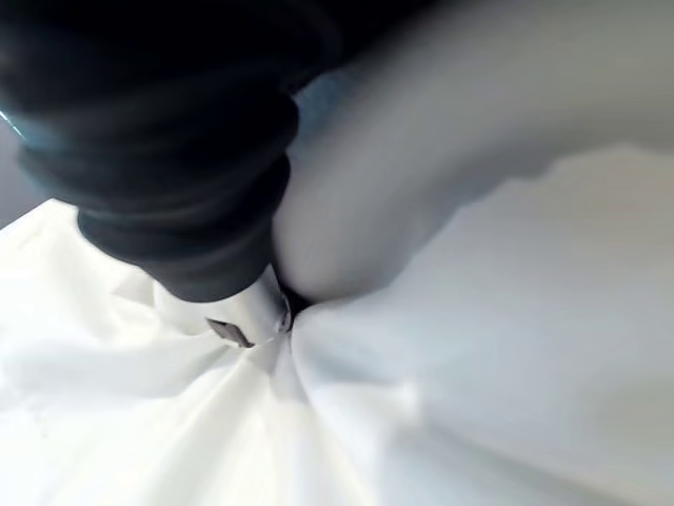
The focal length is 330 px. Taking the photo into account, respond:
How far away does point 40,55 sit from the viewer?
9.1cm

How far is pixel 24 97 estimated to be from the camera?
0.101 metres

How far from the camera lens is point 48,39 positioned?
0.290 feet

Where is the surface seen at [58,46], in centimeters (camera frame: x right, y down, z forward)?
(-7.2, -6.1, 9.0)

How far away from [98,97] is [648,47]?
182 mm

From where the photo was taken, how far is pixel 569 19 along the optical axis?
0.374ft

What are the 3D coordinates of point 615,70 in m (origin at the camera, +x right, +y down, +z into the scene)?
(0.106, -0.072, 0.118)

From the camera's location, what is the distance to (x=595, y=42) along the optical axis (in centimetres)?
11.5

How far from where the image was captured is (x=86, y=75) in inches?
3.80

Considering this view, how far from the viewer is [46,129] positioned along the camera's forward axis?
0.112 meters

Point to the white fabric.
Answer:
(348,422)

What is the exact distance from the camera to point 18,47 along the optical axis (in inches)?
3.51
